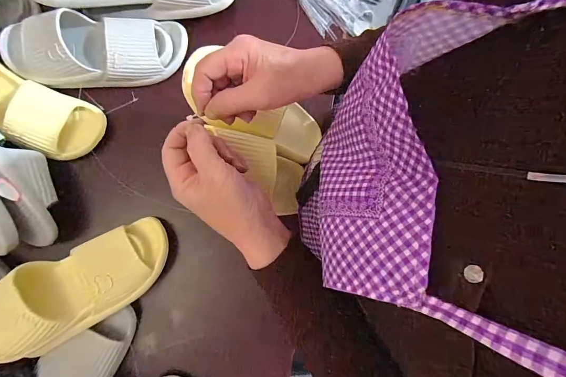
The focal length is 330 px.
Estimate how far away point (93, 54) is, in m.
0.482
